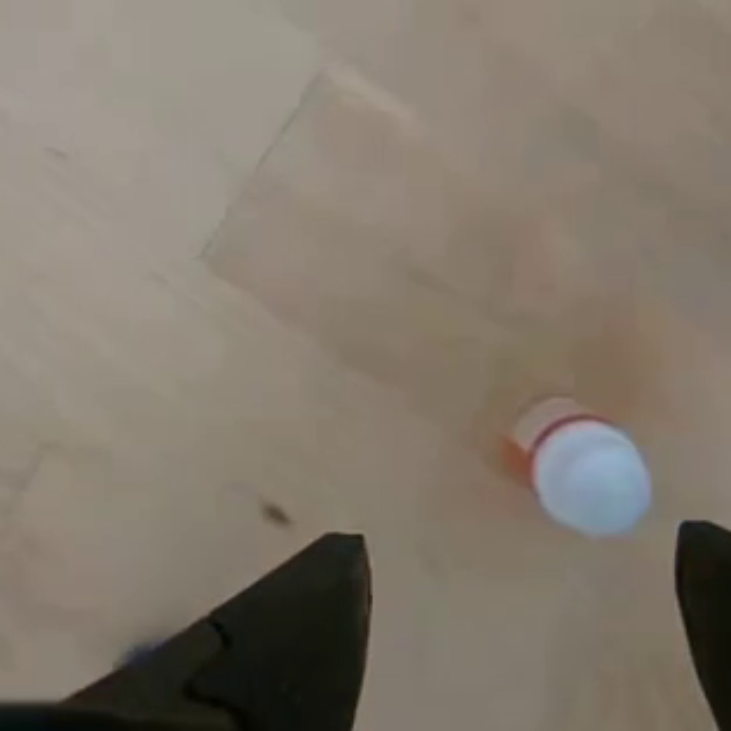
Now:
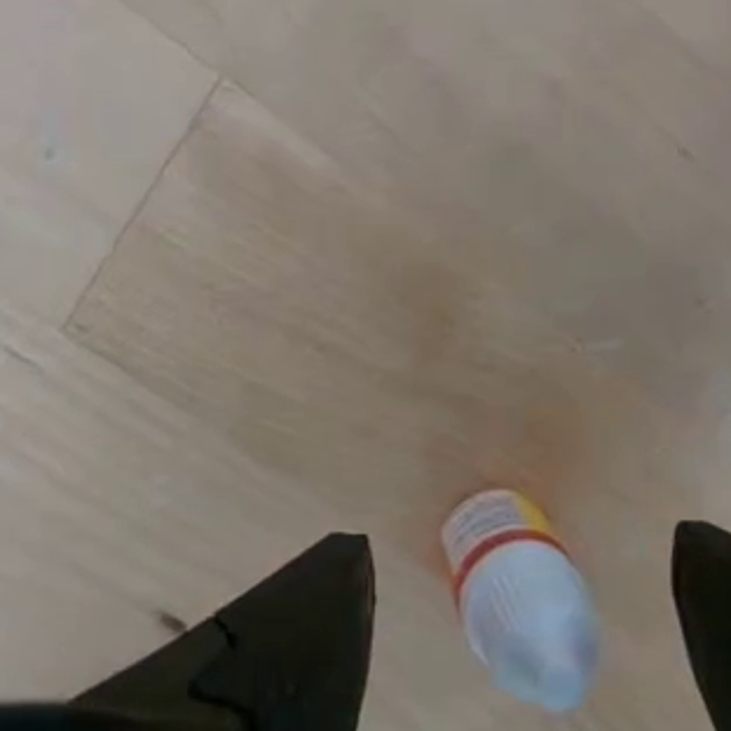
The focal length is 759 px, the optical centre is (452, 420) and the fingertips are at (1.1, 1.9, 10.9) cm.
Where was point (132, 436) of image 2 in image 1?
[250, 347]
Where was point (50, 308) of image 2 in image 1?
[189, 239]
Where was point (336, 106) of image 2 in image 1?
[424, 83]
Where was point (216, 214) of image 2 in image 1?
[326, 169]
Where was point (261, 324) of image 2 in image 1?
[361, 256]
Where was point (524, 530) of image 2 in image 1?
[581, 415]
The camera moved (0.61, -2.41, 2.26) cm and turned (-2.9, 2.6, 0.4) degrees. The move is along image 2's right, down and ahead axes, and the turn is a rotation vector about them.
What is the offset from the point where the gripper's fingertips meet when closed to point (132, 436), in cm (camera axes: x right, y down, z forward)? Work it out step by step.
Match in image 1: (250, 347)
Lens distortion: small
With the camera's turn undone = (250, 347) rotated by (2.9, -2.6, -0.4) degrees = (211, 308)
Shift in y = 308 - 436 = -128 px
Pixels from centre = 308 - 420 = -112 px
Depth = (focal length * move down - pixels from centre * move ahead) / shift = (759 * (-2.41) - (-112) * 2.26) / (-128) = (-1829.19 - (-253.12)) / (-128) = -1576.07 / (-128) = 12.3 cm
Right of the camera = (x - centre x) * depth / focal length = (132 - 452) * 12.3 / 759 = -5.2 cm
Down from the camera = (y - centre y) * depth / focal length = (436 - 420) * 12.3 / 759 = 0.3 cm
Offset = (right, down, depth) - fingertips = (-5.2, 0.3, 12.3) - (1.1, 1.9, 10.9) = (-6.3, -1.6, 1.4) cm
Between the fingers? no
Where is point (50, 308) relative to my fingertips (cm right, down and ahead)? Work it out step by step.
Match in image 1: (189, 239)
Lens distortion: small
With the camera's turn undone = (189, 239) rotated by (2.9, -2.6, -0.4) degrees = (144, 196)
Shift in y = 196 - 308 = -112 px
Pixels from centre = 196 - 420 = -224 px
Depth = (focal length * move down - pixels from centre * move ahead) / shift = (759 * (-2.41) - (-224) * 2.26) / (-112) = (-1829.19 - (-506.24)) / (-112) = -1322.95 / (-112) = 11.8 cm
Right of the camera = (x - centre x) * depth / focal length = (50 - 452) * 11.8 / 759 = -6.2 cm
Down from the camera = (y - centre y) * depth / focal length = (308 - 420) * 11.8 / 759 = -1.7 cm
Offset = (right, down, depth) - fingertips = (-6.2, -1.7, 11.8) - (1.1, 1.9, 10.9) = (-7.3, -3.6, 0.9) cm
Between the fingers? no
